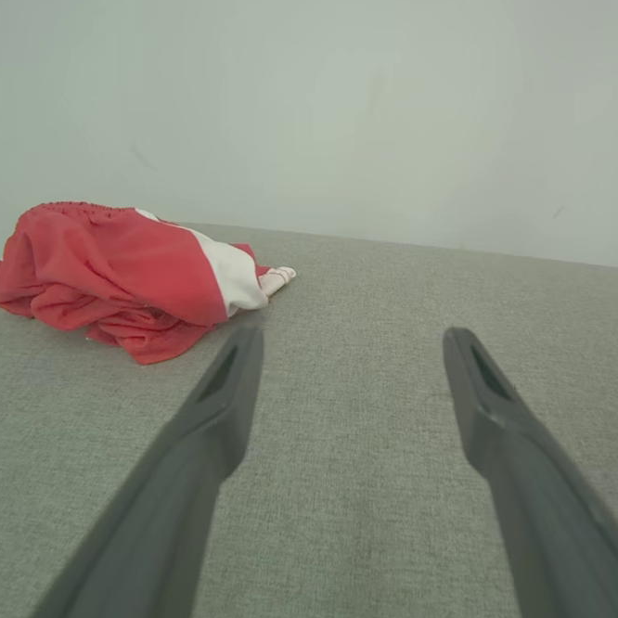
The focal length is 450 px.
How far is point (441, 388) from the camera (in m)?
0.267
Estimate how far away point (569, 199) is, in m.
0.605
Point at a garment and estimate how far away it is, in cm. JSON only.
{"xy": [107, 269], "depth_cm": 25.6}
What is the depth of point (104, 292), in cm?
25.3
